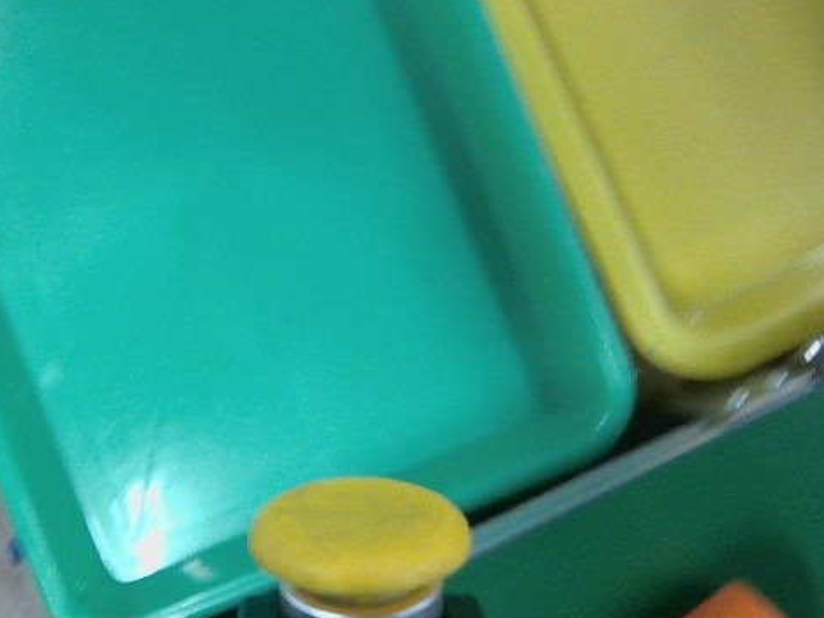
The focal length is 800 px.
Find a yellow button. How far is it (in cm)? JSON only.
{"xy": [358, 541], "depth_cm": 13.5}
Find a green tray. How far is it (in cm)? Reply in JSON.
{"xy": [232, 225], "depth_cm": 34.6}
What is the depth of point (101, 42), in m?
0.348
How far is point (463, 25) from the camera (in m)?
0.311
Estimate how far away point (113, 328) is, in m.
0.350
